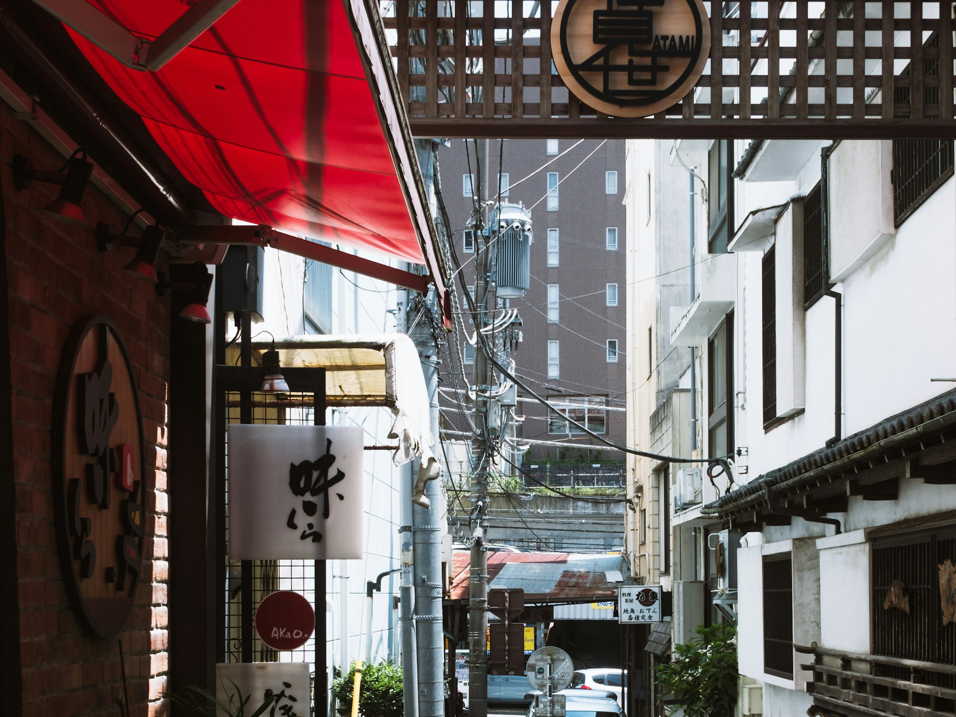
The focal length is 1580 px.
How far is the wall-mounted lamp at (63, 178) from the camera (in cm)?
574.6
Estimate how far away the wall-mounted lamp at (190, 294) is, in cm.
805.5
